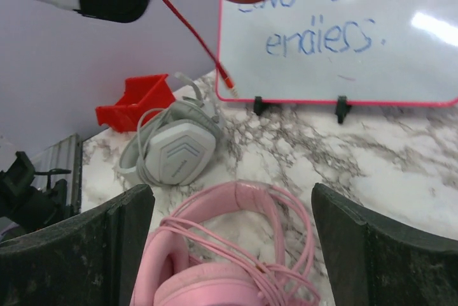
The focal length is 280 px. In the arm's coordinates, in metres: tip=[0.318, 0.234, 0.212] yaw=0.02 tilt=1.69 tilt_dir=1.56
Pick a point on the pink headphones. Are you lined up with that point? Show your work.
Pink headphones: pixel (178, 282)
Spot straight below the gripper: (283, 290)
Error right in the image: about -0.081 m
Error up in the image: about 0.000 m
Image right, in the arm's axes = (cos(yaw), sin(yaw)) = (cos(0.02), sin(0.02)) = (1.000, 0.020)
Image up, in the arm's axes = (-sin(yaw), cos(yaw)) = (-0.020, 1.000)
Move = error right * image right + error up * image up = -0.081 * (1.000, 0.020) + 0.000 * (-0.020, 1.000) = (-0.081, -0.002) m
Goal = tip + move = (0.318, 0.234) + (-0.081, -0.002) = (0.237, 0.232) m
Distance to move = sqrt((-0.081)^2 + (-0.002)^2) = 0.081 m
Lined up (within 0.02 m)? 0.081 >= 0.02, so no
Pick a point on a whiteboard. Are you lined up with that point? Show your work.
Whiteboard: pixel (382, 52)
Spot straight below the gripper: (283, 290)
Error right in the image: about 0.189 m
Error up in the image: about 0.297 m
Image right, in the arm's axes = (cos(yaw), sin(yaw)) = (cos(0.02), sin(0.02)) = (1.000, 0.020)
Image up, in the arm's axes = (-sin(yaw), cos(yaw)) = (-0.020, 1.000)
Move = error right * image right + error up * image up = 0.189 * (1.000, 0.020) + 0.297 * (-0.020, 1.000) = (0.183, 0.301) m
Goal = tip + move = (0.318, 0.234) + (0.183, 0.301) = (0.501, 0.535) m
Distance to move = sqrt(0.183^2 + 0.301^2) = 0.352 m
Lined up (within 0.02 m)? 0.352 >= 0.02, so no
